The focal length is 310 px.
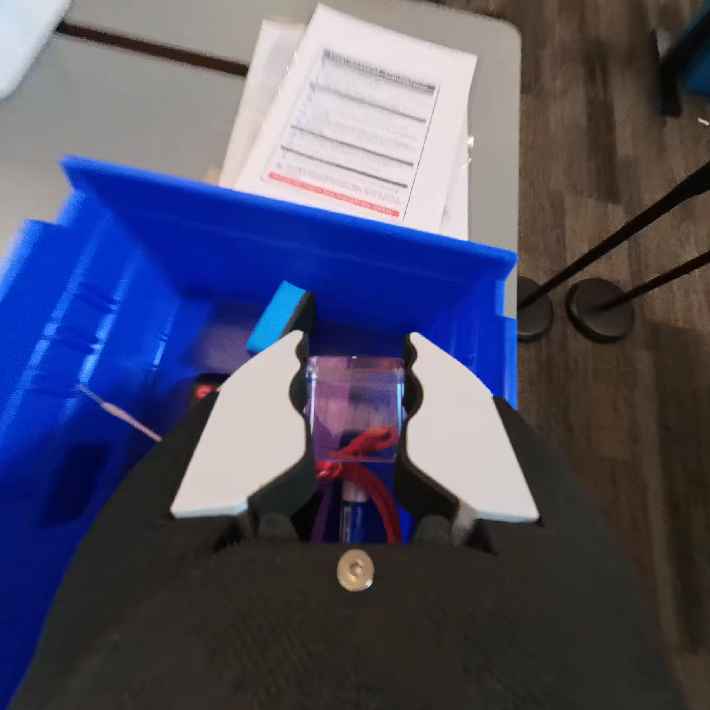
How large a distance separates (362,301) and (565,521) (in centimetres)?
16.5

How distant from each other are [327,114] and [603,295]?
1225 millimetres

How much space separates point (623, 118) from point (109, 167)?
209.8cm

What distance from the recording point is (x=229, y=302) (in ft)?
0.77

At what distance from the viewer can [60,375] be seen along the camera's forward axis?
15.0cm

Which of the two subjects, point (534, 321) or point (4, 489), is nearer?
point (4, 489)

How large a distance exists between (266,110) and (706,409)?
1566 millimetres

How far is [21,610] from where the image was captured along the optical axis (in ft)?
0.48

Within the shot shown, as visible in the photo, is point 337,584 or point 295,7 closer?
point 337,584

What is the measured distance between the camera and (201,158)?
0.27 meters

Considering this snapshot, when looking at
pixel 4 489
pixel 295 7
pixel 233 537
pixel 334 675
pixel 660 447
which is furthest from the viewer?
pixel 660 447

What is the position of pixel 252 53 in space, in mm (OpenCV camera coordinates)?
(-100, -296, 306)

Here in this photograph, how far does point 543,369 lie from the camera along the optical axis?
1.05 metres

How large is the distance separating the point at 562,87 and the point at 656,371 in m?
1.34

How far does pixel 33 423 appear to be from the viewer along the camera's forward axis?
0.14 meters

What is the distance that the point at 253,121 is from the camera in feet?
0.93

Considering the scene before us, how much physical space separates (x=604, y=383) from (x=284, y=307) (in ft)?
4.13

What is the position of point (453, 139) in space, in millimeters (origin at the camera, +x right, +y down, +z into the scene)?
(96, -209, 301)

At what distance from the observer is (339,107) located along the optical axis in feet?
0.98

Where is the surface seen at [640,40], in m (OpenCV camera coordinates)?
(1.459, -1.604, 1.574)

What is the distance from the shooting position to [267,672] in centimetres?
4.1

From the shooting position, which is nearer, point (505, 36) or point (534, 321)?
point (505, 36)

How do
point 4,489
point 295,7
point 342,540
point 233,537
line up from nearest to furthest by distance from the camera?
point 233,537 < point 4,489 < point 342,540 < point 295,7
